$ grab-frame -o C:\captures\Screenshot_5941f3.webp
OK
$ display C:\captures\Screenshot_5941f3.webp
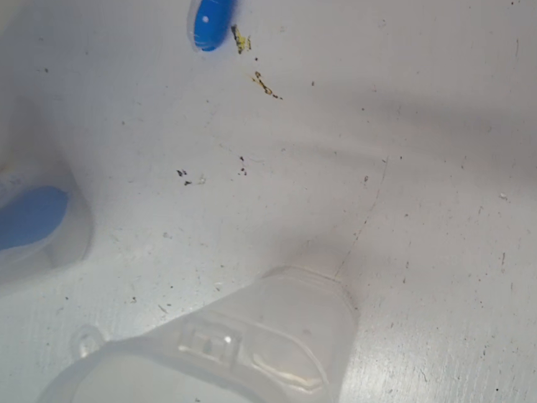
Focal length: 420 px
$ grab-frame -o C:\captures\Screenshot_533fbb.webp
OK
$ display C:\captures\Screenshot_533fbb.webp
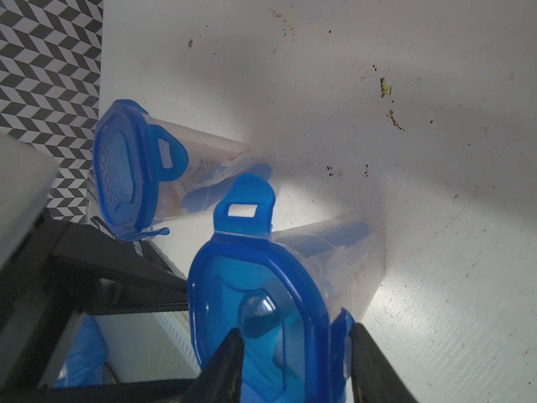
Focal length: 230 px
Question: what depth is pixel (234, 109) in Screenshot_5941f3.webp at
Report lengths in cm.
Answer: The camera is 23.9 centimetres from pixel (234, 109) in Screenshot_5941f3.webp.

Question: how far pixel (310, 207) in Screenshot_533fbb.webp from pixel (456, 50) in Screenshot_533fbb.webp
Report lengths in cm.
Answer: Roughly 16.0 centimetres in a straight line.

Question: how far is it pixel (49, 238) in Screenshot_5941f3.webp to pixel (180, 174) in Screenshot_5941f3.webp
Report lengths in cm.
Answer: Roughly 7.3 centimetres.

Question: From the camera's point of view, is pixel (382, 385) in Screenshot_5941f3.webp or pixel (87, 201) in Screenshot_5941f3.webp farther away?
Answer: I think pixel (87, 201) in Screenshot_5941f3.webp.

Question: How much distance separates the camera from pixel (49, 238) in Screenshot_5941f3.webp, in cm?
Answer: 24.6 centimetres.

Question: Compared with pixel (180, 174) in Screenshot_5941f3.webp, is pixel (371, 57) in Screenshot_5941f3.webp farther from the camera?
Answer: no

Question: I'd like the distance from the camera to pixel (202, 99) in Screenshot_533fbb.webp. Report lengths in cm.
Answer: Somewhere near 33.0 centimetres.

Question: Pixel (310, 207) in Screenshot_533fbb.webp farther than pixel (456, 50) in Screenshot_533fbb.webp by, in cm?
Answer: 7.4 centimetres behind.

